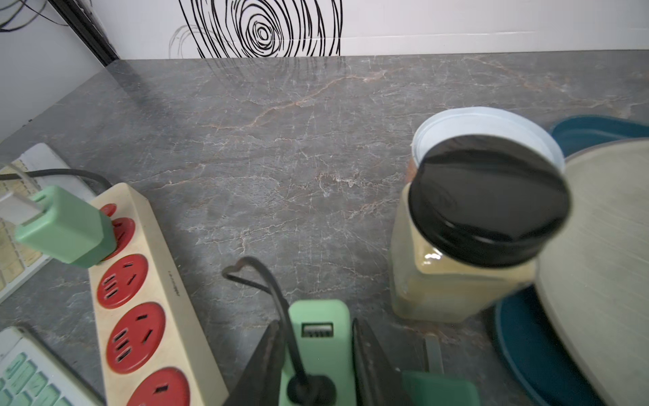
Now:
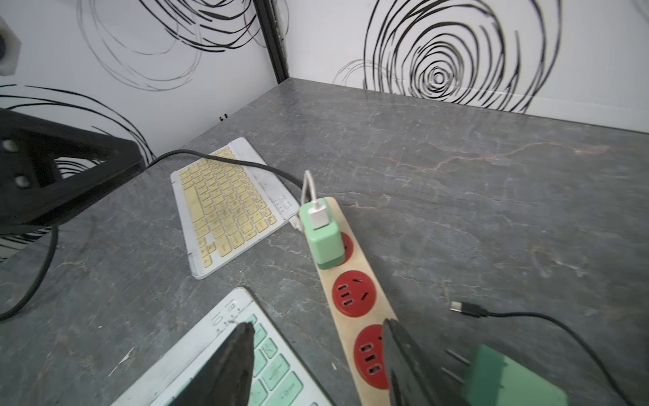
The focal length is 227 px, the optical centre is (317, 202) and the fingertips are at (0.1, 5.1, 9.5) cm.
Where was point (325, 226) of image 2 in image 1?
[38, 218]
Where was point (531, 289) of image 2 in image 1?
[313, 211]
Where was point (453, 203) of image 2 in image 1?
[262, 154]
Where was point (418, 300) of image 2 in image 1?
[217, 260]
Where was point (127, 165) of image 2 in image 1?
out of view
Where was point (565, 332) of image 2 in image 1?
[333, 239]
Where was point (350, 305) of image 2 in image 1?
[113, 296]
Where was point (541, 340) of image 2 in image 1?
[314, 254]
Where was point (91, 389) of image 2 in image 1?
out of view
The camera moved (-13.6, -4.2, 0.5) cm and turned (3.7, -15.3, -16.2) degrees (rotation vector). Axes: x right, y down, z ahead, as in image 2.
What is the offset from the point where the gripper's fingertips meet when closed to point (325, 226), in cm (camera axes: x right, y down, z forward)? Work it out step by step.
Match in image 1: (38, 218)
Lens distortion: small
With the camera's turn undone = (38, 218) rotated by (-3.7, 15.3, 16.2) degrees = (158, 174)
Parallax in x = 158 - 325 = -167 px
Pixels from centre = 158 - 317 = -159 px
Depth = (focal length * move right - pixels from centre * move ahead) / parallax = (227 * (-13.6) - (-159) * 0.5) / (-167) = (-3087.2 - (-79.5)) / (-167) = -3007.7 / (-167) = 18.0 cm
Right of the camera = (x - centre x) * depth / focal length = (325 - 317) * 18.0 / 227 = 0.6 cm
Down from the camera = (y - centre y) * depth / focal length = (226 - 202) * 18.0 / 227 = 1.9 cm
From the fingertips = (right, down, depth) - fingertips = (0.6, 1.9, 18.0) - (0.1, 5.1, 9.5) = (0.5, -3.2, 8.5) cm
Between the fingers? no
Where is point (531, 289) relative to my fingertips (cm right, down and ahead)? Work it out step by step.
Match in image 1: (313, 211)
Lens distortion: small
With the camera's turn undone = (313, 211) rotated by (-3.7, 15.3, 16.2) degrees = (370, 233)
Parallax in x = 370 - 531 = -161 px
Pixels from centre = 370 - 317 = 53 px
Depth = (focal length * move right - pixels from centre * move ahead) / parallax = (227 * (-13.6) - 53 * 0.5) / (-161) = (-3087.2 - 26.5) / (-161) = -3113.7 / (-161) = 19.3 cm
Right of the camera ≈ 18.2 cm
Down from the camera ≈ 7.0 cm
From the fingertips = (right, down, depth) - fingertips = (18.2, 7.0, 19.3) - (0.1, 5.1, 9.5) = (18.1, 1.9, 9.8) cm
Between the fingers? no
